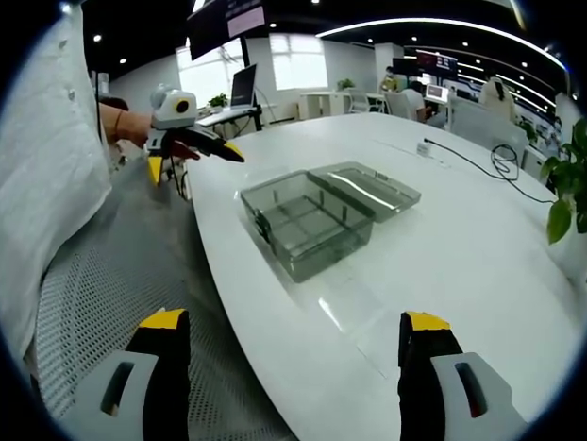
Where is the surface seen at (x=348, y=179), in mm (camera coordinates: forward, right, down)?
(334, 96, -71)

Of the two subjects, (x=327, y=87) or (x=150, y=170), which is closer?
(x=150, y=170)

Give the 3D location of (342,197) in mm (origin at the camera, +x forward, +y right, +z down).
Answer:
(270, 67, -32)

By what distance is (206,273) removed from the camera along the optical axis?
0.851 ft

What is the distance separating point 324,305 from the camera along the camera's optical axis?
7.39 inches

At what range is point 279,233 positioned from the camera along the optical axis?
28.0cm

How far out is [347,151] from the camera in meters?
0.523

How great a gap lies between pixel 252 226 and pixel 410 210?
260 millimetres

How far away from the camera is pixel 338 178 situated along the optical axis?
33.8 centimetres

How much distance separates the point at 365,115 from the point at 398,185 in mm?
983

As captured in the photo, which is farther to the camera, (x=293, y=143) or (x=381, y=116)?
(x=381, y=116)

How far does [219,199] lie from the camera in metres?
0.386

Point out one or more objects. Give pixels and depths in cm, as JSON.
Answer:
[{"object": "desk", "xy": [445, 240], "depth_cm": 22.7}]

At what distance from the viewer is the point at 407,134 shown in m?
0.670

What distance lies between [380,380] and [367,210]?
188mm

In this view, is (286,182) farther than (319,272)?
Yes

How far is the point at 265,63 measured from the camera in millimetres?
3833

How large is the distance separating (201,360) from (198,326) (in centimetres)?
4.3
